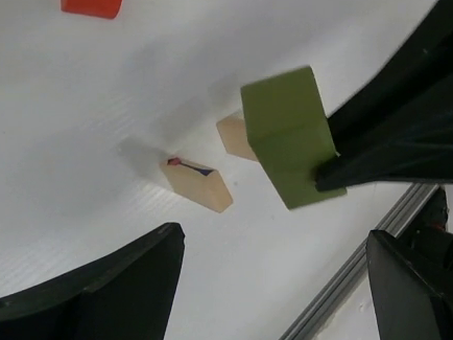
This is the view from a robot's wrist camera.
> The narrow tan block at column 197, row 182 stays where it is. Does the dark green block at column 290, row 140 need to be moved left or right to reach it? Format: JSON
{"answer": "left"}
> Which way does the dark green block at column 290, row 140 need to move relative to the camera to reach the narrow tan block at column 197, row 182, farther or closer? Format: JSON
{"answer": "farther"}
